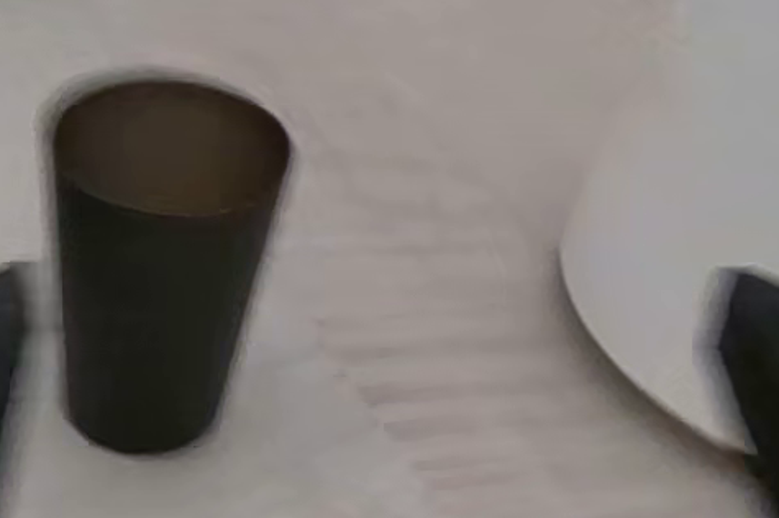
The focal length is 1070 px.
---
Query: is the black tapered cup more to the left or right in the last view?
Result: left
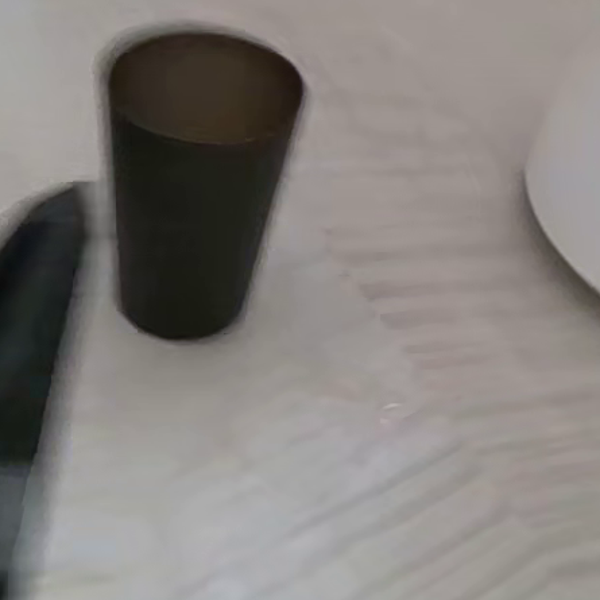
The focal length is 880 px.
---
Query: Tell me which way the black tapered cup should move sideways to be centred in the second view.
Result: right
